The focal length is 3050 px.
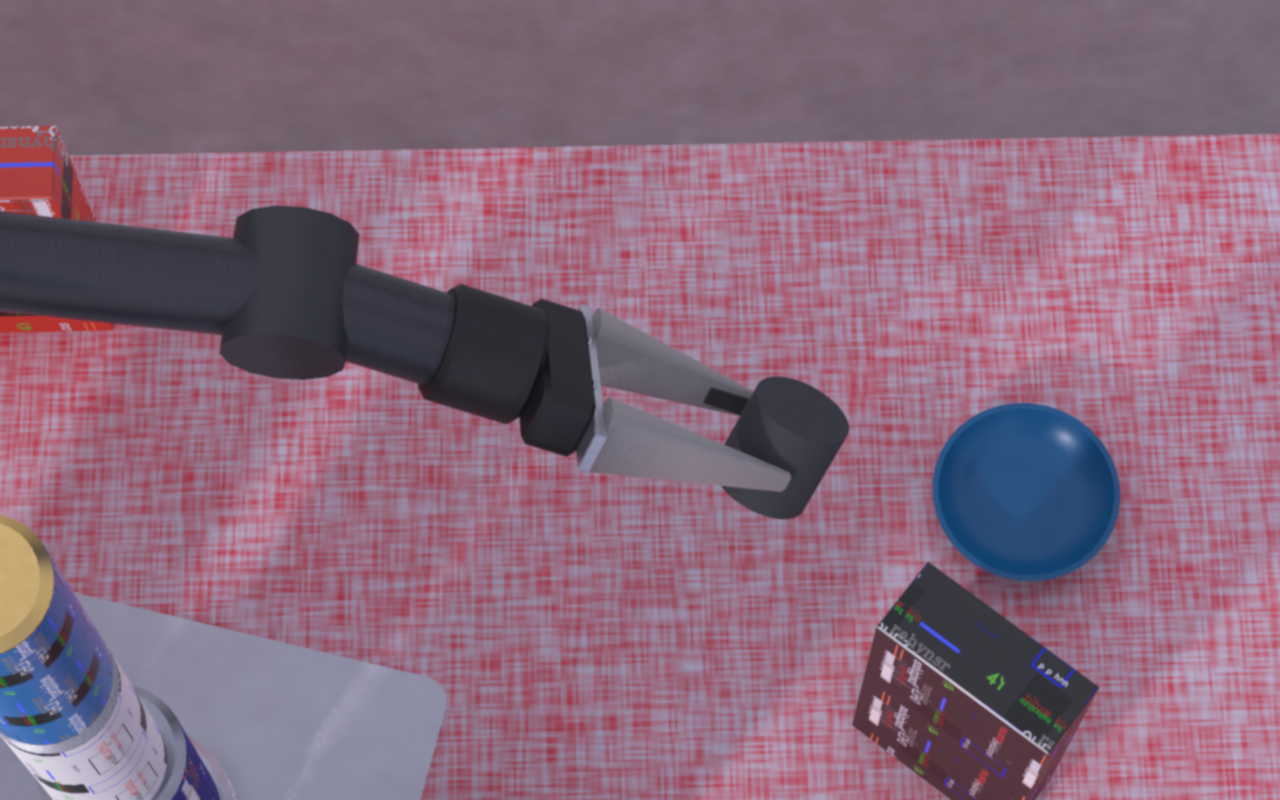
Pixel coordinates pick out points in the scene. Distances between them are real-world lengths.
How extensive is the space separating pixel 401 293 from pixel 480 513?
199 mm

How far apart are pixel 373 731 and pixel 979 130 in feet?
2.31

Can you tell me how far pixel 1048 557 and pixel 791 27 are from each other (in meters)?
0.47

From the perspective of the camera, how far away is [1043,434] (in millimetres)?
1522

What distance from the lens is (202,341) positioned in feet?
5.09

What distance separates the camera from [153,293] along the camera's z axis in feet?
4.31

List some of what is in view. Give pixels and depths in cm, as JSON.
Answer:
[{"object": "bowl", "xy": [1026, 492], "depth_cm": 151.6}, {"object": "cylinder", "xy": [787, 442], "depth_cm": 139.3}]

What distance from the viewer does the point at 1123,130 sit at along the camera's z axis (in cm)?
199.1

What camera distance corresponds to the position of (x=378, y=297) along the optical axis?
1.34 meters

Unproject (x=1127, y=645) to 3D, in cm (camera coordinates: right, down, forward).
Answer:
(23.8, 12.0, 149.3)

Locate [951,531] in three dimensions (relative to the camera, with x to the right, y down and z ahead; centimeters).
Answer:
(15.3, 6.4, 149.5)

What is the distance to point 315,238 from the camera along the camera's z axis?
52.50 inches

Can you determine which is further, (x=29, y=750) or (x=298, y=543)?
(x=298, y=543)

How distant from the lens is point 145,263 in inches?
51.68

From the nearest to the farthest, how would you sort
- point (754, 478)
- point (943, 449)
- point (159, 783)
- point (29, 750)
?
point (29, 750)
point (159, 783)
point (754, 478)
point (943, 449)

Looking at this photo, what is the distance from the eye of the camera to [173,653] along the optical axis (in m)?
1.49

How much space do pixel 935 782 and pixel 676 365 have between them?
0.779ft

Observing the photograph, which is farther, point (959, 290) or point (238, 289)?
point (959, 290)
